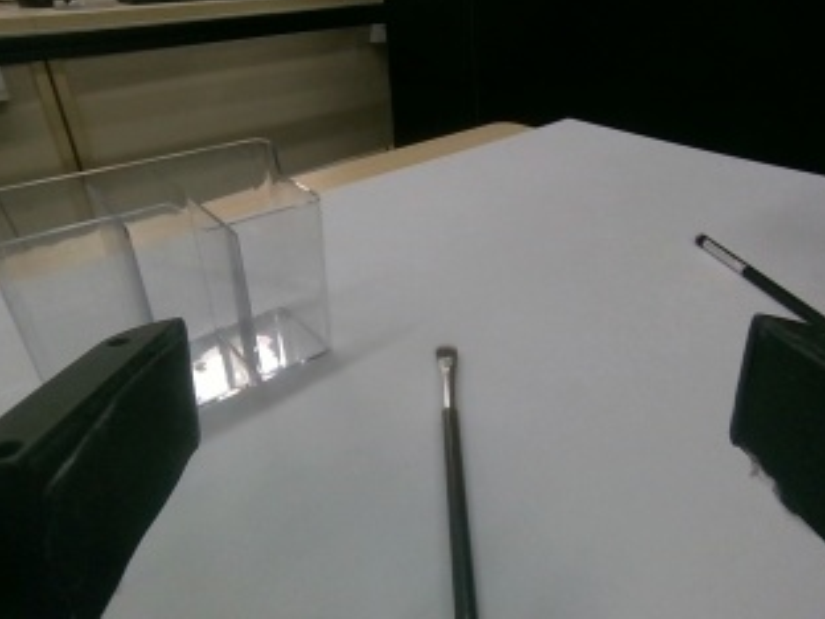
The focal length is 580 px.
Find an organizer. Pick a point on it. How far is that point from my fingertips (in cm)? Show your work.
Where the fingertips would meet: pixel (456, 339), depth ≈ 11.4 cm
Organizer: pixel (128, 244), depth ≈ 21.3 cm
Forward = object depth - fingertip depth = 21.3 - 11.4 = 9.9 cm
Right of the fingertips ≈ -11.4 cm
Down from the fingertips ≈ -2.9 cm
Straight-line distance = sqrt(forward^2 + right^2 + down^2) = sqrt(9.9^2 + (-11.4)^2 + (-2.9)^2) = 15.4 cm
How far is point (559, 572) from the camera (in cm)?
19.7
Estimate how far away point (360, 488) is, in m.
0.23
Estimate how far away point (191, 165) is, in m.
0.27
